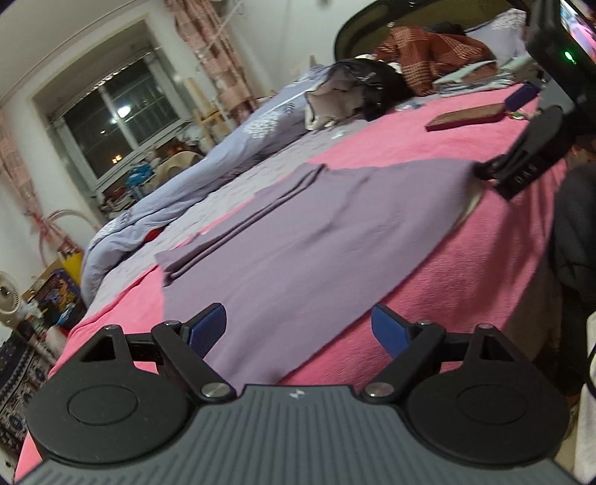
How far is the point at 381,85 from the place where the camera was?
74.4 centimetres

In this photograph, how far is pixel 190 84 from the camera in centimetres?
221.5

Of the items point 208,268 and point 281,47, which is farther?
point 281,47

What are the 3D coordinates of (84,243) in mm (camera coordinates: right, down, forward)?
(-1977, 9, 2000)

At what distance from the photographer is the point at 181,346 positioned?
0.266 feet

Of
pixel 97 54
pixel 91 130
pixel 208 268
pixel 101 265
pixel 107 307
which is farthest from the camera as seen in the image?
pixel 91 130

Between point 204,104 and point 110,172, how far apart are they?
140.7cm

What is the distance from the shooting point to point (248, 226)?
0.465 metres

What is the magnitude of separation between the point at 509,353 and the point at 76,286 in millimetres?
2366

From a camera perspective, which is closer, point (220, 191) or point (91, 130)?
point (220, 191)

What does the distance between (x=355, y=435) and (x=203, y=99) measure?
280.7 cm

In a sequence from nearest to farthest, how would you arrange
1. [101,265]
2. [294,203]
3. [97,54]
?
[294,203] → [101,265] → [97,54]

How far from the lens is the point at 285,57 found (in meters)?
2.108

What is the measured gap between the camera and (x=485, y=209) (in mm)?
208

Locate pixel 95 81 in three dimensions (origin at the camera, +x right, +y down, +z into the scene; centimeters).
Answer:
(-237.5, -187.6, 216.8)

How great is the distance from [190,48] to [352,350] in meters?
2.886

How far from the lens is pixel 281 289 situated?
0.223 meters

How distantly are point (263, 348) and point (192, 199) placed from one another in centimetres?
106.3

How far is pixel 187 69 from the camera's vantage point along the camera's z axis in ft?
7.058

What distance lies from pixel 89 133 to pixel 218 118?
172.0 centimetres

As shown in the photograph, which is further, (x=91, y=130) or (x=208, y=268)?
(x=91, y=130)

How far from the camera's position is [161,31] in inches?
74.88

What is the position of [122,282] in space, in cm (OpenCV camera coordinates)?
(-51.3, 11.6, 68.5)
